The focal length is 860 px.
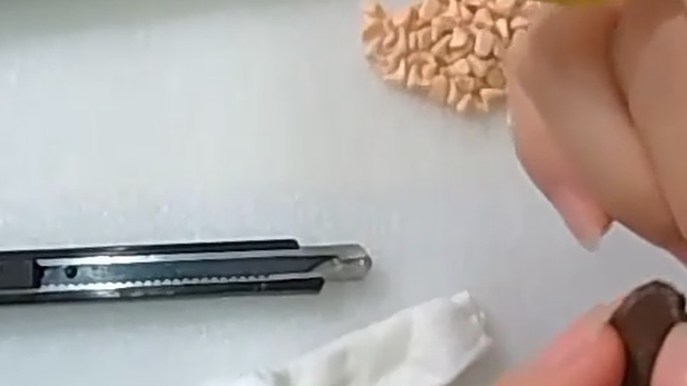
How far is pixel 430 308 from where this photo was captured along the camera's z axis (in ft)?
0.763

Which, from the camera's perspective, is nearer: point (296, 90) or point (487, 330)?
point (487, 330)

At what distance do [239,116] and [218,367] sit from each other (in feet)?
0.249

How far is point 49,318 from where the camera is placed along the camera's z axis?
0.228 meters

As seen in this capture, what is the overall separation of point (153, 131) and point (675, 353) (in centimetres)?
16.8

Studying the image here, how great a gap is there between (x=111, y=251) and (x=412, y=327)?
0.083 metres

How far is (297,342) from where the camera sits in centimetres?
23.1

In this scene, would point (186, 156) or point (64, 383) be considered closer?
point (64, 383)

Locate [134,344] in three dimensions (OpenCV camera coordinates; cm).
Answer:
(-5.7, 4.1, 22.8)

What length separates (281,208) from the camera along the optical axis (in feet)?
0.803

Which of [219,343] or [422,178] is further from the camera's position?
[422,178]

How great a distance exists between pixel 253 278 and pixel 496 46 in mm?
99

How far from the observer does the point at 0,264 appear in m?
0.221

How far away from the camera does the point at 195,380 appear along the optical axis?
22.5cm

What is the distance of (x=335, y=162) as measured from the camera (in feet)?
0.833

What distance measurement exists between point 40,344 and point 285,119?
0.314 feet

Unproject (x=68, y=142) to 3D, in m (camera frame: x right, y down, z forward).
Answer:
(-0.079, -0.015, 0.243)

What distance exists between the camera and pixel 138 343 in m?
0.228

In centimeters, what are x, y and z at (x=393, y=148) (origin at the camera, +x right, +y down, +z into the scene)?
(1.4, -1.3, 25.7)

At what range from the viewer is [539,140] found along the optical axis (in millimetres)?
148

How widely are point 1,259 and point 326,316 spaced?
8.9 cm
